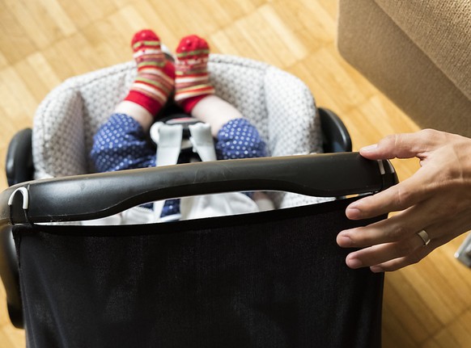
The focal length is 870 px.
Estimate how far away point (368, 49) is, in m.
1.228
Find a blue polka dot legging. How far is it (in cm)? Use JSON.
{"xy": [139, 153], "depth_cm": 110.4}
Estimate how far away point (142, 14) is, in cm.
140.0
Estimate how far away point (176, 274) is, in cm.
84.8
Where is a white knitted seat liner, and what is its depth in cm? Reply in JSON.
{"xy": [229, 81], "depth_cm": 117.1}
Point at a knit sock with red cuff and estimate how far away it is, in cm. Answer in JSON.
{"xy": [150, 73], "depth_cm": 115.5}
